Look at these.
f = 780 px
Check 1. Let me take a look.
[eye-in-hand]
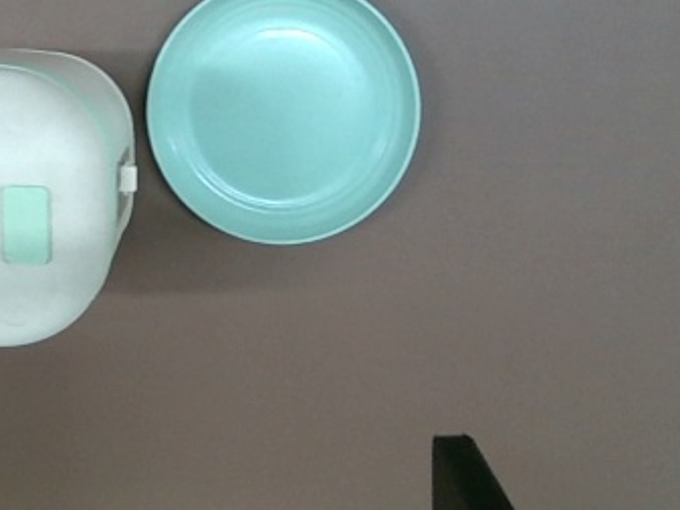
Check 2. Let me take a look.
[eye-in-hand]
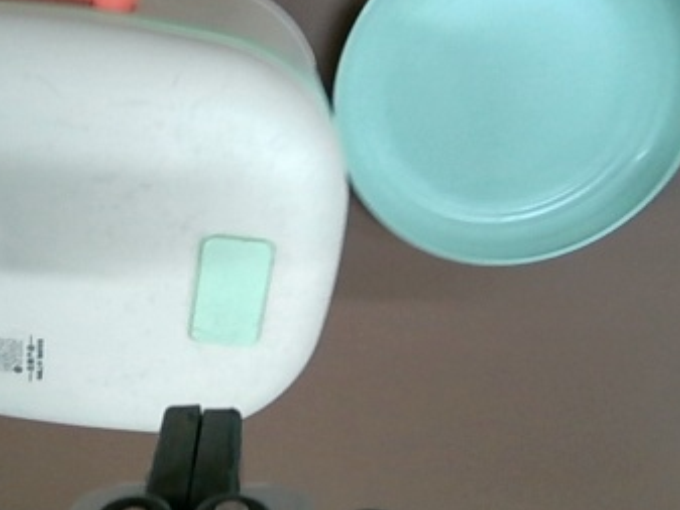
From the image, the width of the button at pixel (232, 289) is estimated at 1.0 in.
